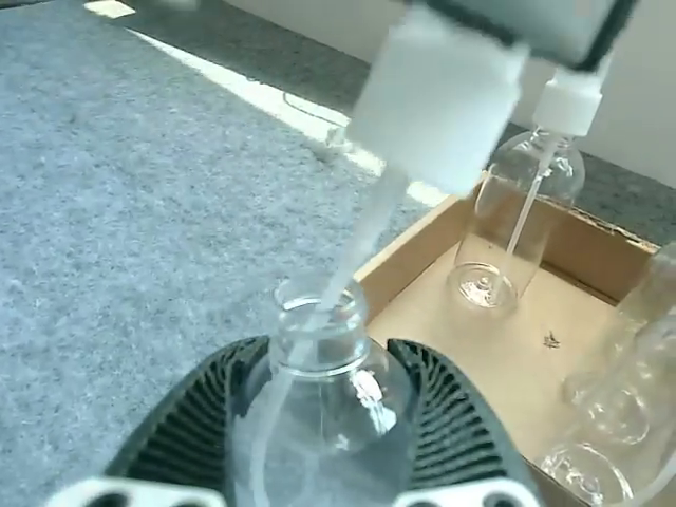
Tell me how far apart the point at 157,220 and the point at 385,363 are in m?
0.23

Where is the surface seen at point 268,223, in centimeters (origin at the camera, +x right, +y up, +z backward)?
(-5.1, 1.9, -29.7)

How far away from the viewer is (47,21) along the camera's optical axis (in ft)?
1.63

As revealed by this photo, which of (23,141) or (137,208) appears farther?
(23,141)

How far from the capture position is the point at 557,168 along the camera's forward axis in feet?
0.67

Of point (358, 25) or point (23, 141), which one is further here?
point (358, 25)

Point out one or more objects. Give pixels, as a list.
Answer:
- thin clear dip tube (364,238)
- clear round open-necked bottle (322,433)

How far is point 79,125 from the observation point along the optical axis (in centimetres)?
35.7

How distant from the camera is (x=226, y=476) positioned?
83 millimetres

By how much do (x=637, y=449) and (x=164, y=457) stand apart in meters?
0.21

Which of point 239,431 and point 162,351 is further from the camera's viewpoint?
point 162,351

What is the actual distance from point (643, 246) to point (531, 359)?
8.9 cm

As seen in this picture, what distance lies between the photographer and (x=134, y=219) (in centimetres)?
28.7

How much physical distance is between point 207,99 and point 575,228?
0.31 m

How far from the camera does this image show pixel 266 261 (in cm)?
27.3

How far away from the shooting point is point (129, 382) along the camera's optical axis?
0.21m

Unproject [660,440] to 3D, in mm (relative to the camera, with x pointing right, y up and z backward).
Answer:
(139, -84, -213)

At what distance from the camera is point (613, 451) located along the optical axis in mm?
208
